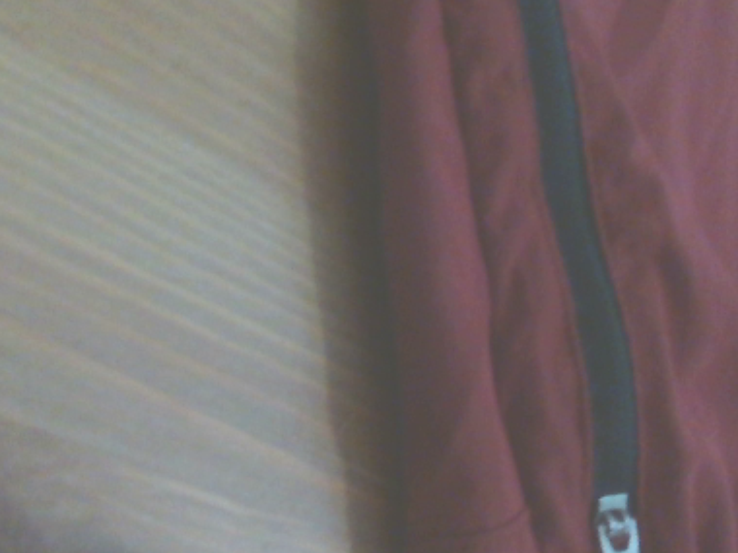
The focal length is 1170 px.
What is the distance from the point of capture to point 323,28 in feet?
0.624

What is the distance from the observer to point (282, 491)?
0.560 ft

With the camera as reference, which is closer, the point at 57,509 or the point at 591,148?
the point at 57,509

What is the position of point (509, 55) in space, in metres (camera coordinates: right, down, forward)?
(0.023, -0.036, 0.192)

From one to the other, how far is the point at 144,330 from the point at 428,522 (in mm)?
53

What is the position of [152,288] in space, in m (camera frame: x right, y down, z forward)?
(-0.030, 0.002, 0.160)

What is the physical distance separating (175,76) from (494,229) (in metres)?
0.056

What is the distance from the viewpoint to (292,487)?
17.2 cm

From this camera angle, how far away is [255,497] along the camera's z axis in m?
0.167

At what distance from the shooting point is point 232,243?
0.560ft

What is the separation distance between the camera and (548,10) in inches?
7.73

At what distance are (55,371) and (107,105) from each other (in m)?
0.037

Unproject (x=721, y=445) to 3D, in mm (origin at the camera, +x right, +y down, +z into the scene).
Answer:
(63, 30, 213)

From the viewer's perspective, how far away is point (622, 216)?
200 mm

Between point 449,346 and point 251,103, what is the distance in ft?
0.157

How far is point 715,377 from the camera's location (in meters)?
0.212

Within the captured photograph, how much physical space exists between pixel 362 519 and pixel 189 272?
0.157ft

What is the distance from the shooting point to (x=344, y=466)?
18.0 centimetres

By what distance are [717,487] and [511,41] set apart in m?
0.085
